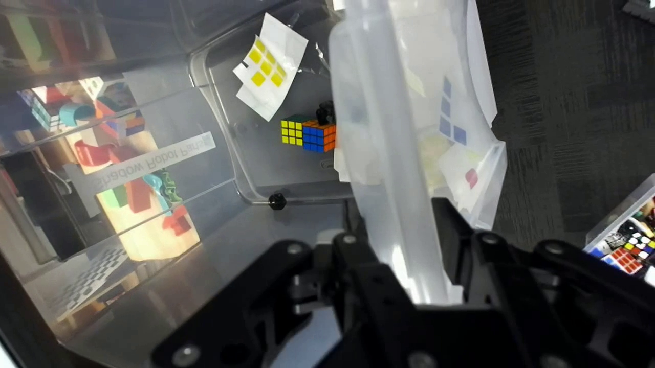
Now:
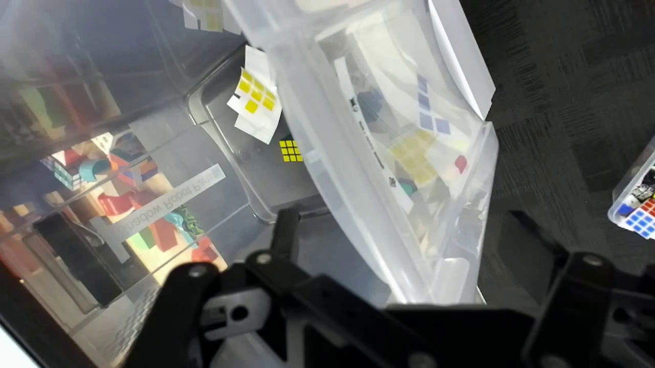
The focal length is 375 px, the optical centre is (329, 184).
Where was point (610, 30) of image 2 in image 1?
[616, 78]
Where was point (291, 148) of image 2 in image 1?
[293, 130]
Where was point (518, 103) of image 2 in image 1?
[515, 131]
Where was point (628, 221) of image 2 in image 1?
hidden
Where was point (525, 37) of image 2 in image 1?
[535, 68]
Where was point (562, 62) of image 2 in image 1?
[565, 100]
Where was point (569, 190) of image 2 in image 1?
[546, 225]
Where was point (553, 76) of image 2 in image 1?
[554, 112]
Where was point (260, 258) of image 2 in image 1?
on the gripper
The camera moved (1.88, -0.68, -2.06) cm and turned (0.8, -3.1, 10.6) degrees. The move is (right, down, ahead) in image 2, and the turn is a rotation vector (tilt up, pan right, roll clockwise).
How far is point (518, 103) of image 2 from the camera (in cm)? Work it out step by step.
Same point in image 1: (515, 131)
Lens distortion: small
Without the rotation = (515, 131) rotated by (-0.8, 3.1, -10.6) degrees = (527, 99)
Disparity in x = 527 - 518 = 9 px, too small to triangulate
Estimated depth ≈ 122.6 cm
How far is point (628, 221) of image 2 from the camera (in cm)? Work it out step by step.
Same point in image 1: hidden, so can't triangulate
Estimated depth ≈ 109.2 cm
